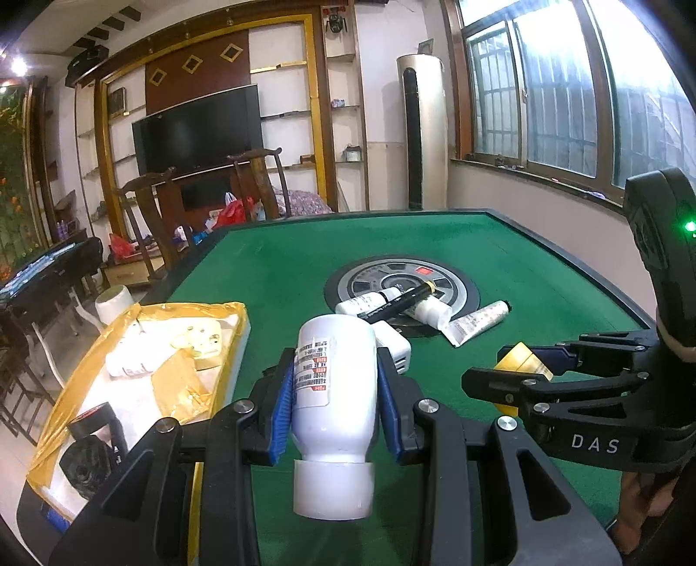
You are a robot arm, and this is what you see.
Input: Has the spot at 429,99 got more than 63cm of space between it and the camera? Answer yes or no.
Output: yes
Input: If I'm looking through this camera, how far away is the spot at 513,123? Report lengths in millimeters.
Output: I'd estimate 1185mm.
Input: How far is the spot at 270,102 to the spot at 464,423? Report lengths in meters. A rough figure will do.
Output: About 2.24m, straight-line.
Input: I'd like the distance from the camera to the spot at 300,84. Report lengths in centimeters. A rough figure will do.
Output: Somewhere near 162cm.
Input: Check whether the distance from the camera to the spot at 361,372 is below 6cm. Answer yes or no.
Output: no
